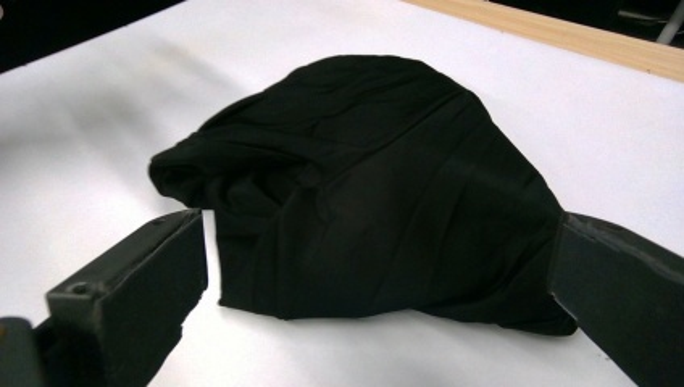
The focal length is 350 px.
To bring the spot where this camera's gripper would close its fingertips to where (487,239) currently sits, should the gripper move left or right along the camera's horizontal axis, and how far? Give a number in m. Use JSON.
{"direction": "right", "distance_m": 0.063}

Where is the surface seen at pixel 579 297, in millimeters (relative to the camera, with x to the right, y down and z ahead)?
(50, 22, 74)

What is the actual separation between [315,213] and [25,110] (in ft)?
1.179

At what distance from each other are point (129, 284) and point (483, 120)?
18.5cm

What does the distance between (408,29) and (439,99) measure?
0.216m

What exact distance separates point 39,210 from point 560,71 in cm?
43.9

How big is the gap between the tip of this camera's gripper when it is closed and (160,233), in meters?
0.060

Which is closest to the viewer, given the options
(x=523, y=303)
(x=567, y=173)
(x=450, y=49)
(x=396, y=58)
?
(x=523, y=303)

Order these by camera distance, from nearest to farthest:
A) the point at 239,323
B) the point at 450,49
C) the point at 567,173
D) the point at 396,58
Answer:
1. the point at 239,323
2. the point at 567,173
3. the point at 396,58
4. the point at 450,49

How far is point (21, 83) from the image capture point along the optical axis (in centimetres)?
39.4

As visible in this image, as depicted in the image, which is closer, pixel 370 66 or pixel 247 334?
pixel 247 334

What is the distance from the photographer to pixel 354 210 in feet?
0.623

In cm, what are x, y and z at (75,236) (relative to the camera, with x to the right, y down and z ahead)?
(-18.9, 3.1, 24.7)

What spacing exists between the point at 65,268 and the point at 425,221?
234 mm

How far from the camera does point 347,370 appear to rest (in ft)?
0.566

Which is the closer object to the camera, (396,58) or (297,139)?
(297,139)

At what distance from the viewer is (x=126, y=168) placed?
28.7 centimetres

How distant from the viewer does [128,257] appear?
6.6 cm

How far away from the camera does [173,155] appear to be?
8.69 inches

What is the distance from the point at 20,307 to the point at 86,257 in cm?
4.3

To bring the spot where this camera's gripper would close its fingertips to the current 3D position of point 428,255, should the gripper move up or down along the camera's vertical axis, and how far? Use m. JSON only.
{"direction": "down", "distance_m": 0.024}

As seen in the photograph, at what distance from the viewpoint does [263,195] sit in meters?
0.216

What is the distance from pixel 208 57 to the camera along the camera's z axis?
0.389m

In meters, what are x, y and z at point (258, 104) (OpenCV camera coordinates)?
(-0.059, -0.064, 0.252)

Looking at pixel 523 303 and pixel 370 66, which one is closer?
pixel 523 303

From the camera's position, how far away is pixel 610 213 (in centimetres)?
21.0

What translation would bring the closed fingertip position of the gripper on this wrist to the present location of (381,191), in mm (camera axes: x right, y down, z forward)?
(12, -8, 75)
